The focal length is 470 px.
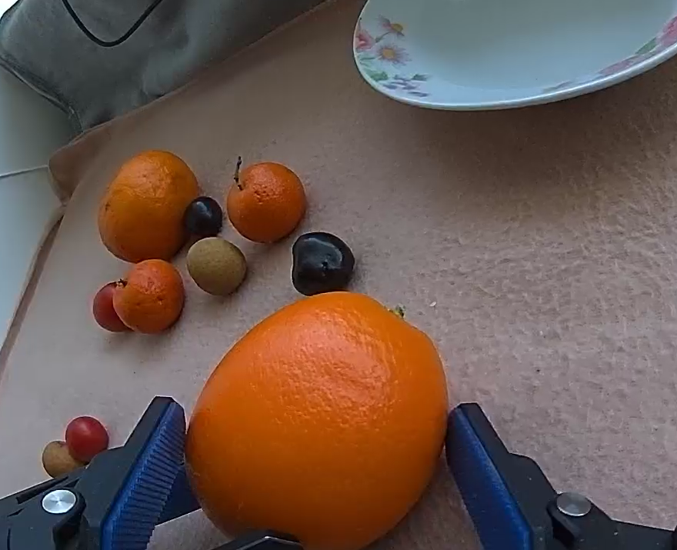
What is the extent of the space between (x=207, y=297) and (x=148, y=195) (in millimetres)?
70

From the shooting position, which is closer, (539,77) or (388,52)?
(539,77)

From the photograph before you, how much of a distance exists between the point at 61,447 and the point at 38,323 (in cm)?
20.2

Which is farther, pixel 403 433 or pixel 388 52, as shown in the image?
pixel 388 52

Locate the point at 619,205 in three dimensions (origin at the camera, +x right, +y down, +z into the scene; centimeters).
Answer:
(8.8, -2.2, 12.8)

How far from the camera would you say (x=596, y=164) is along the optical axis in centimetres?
14.2

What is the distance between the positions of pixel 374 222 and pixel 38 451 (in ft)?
0.92

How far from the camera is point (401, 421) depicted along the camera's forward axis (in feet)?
0.32

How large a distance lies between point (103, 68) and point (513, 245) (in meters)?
0.43

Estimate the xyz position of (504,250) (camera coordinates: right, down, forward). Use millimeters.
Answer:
(54, -8, 148)

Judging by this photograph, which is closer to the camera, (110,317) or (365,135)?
(365,135)

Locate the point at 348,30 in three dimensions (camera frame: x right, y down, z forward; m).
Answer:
(0.008, -0.156, 0.274)

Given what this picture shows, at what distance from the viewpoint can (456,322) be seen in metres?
0.15

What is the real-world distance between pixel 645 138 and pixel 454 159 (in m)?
0.08

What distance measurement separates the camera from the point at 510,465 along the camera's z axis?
86 millimetres

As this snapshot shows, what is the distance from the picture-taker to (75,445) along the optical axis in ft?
0.71

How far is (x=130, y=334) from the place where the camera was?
264 mm

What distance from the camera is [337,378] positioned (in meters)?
0.10

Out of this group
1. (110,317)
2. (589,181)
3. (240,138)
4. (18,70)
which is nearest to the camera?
(589,181)

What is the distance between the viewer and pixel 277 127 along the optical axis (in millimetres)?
271

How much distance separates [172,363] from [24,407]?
0.680 feet

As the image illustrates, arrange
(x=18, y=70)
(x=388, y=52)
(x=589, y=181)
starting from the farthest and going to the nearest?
(x=18, y=70), (x=388, y=52), (x=589, y=181)

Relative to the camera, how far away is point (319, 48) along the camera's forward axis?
0.941 ft
